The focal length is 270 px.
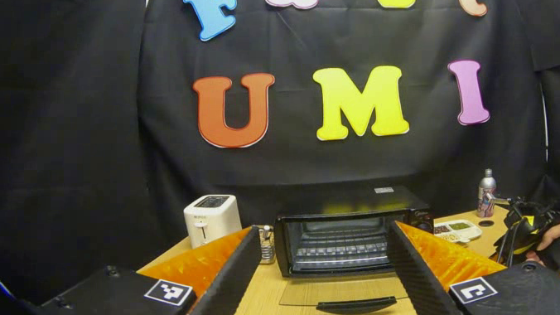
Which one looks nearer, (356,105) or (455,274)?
(455,274)

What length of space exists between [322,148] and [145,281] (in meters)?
0.826

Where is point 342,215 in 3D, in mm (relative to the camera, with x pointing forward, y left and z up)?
(490, -115, -130)

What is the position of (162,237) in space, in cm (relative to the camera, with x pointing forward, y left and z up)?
(96.8, 48.4, -38.2)

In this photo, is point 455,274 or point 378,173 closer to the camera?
point 455,274

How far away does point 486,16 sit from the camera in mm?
717

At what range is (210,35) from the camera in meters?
0.912

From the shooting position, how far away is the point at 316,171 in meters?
0.883

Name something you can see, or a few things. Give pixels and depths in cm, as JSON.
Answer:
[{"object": "white toaster", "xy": [210, 218], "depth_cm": 65.0}, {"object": "handle", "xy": [355, 306], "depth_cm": 37.2}, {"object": "black electric oven", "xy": [342, 234], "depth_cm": 68.0}]

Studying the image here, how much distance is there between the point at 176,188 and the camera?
0.969m

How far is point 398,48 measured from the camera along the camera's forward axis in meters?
0.845

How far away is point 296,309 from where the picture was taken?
43.8 centimetres

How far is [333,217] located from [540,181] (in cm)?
98.3

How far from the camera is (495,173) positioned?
2.563 ft

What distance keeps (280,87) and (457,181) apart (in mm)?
765

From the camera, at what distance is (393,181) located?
2.766ft

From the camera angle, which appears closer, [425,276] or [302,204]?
[425,276]

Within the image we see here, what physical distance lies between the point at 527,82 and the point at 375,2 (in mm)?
766
